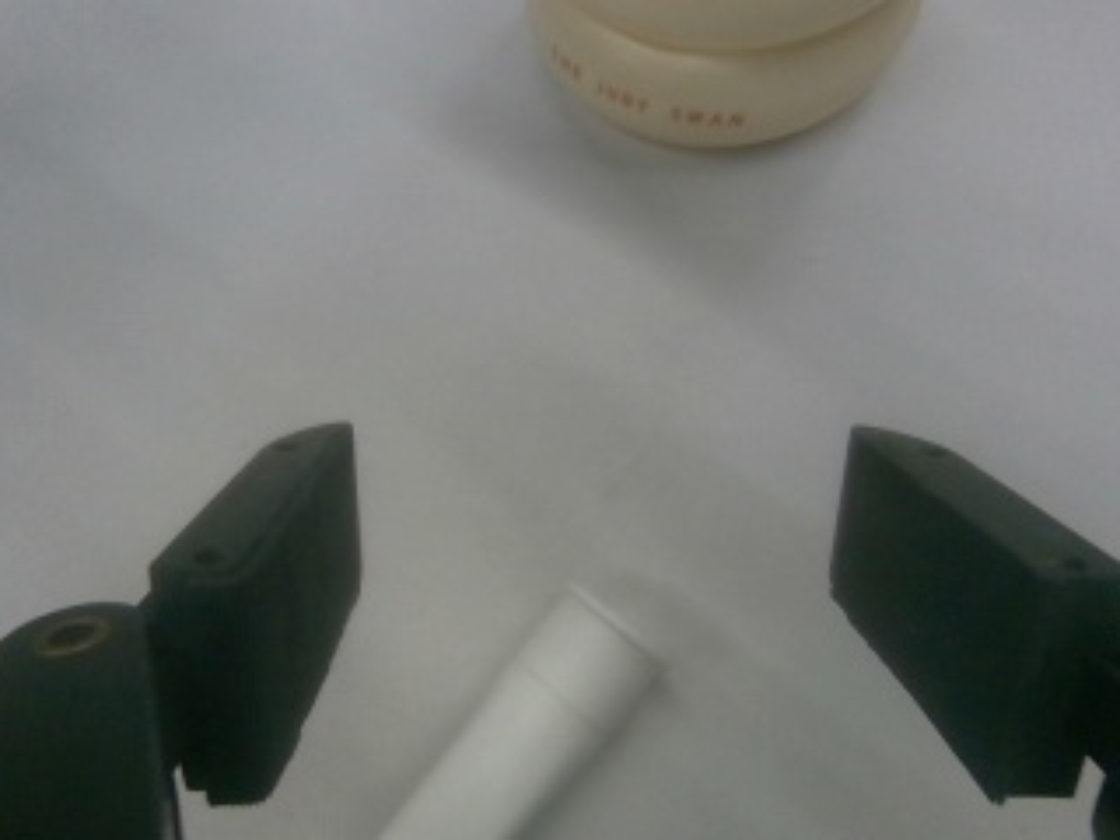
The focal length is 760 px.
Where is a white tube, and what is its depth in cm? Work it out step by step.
Location: (572, 684)
Edge pixels: (477, 710), (564, 780)
Span in pixels = sqrt((564 - 477)^2 + (780 - 710)^2) = 112 px
Physical span ≈ 2.0 cm
Distance from the camera = focal length * physical span / span in pixels = 760 * 2.0 / 112 = 13.6 cm
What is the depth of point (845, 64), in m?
0.181
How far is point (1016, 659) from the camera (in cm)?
6.9
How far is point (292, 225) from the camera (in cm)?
21.1
